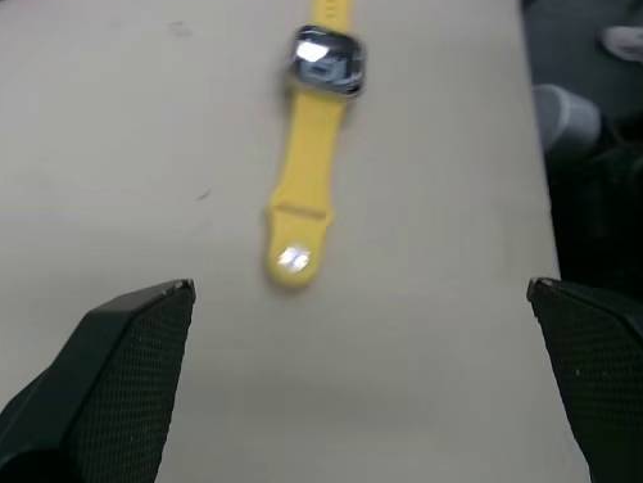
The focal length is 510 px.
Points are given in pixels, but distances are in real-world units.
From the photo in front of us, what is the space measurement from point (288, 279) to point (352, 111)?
9.6 centimetres

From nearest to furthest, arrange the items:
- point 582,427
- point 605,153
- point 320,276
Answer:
point 582,427 → point 320,276 → point 605,153

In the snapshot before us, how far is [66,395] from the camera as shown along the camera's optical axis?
60 millimetres

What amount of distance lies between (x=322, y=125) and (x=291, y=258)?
0.071m

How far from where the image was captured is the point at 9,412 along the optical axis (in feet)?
0.199

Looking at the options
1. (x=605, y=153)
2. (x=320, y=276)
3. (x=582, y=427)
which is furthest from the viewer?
(x=605, y=153)

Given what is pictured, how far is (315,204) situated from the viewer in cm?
21.9

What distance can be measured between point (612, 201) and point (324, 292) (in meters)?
0.250

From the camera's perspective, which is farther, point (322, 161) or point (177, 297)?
point (322, 161)

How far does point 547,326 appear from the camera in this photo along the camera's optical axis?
3.75 inches

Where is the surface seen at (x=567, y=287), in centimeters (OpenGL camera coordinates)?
(4.6, -0.8, -9.2)

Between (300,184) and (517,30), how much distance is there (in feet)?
0.663

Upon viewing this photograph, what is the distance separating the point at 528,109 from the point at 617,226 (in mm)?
112

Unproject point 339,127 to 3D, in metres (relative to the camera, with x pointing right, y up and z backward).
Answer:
(0.009, 0.054, -0.242)

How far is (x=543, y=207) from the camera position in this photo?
10.26 inches

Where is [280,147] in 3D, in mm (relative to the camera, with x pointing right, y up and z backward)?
(-19, 43, -230)

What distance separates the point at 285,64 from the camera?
25.2 centimetres

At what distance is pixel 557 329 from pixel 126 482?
2.98 inches

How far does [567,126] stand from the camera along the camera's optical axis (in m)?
0.399

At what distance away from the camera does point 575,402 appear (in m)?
0.085

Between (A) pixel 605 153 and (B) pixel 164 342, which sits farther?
(A) pixel 605 153

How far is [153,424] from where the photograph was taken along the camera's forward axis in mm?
79
